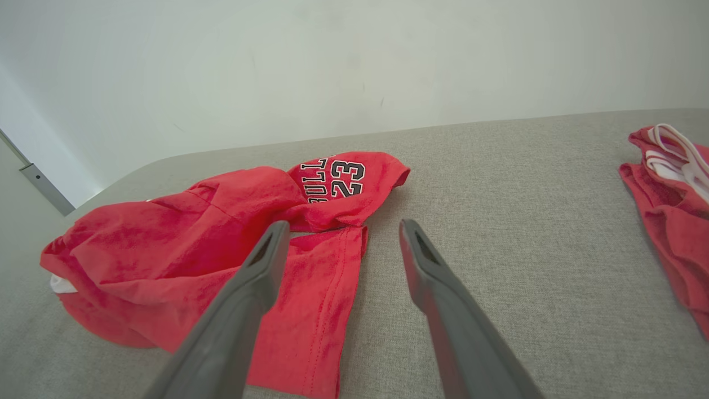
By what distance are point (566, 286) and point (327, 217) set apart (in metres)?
0.166

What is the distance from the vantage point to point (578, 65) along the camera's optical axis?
465 millimetres

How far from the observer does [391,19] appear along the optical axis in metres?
0.490

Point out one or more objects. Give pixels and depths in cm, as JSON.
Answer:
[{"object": "garment", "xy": [178, 251], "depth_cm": 20.1}]

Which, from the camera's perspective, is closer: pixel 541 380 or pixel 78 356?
pixel 541 380

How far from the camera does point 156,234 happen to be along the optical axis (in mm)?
217

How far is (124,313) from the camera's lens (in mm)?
193

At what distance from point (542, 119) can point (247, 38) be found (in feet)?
1.850

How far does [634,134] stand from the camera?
9.21 inches

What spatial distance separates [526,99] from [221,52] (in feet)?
2.081

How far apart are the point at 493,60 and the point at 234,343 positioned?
583mm

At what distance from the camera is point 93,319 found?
0.210 metres

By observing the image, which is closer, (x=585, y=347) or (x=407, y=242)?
(x=407, y=242)

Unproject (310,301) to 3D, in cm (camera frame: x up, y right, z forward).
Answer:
(-6.2, -2.7, 17.0)

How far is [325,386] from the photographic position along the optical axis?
147mm

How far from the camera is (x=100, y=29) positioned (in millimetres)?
629

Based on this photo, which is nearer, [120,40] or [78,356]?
[78,356]

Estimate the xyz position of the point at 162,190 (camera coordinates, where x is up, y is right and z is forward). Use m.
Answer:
(0.013, -0.279, 0.397)
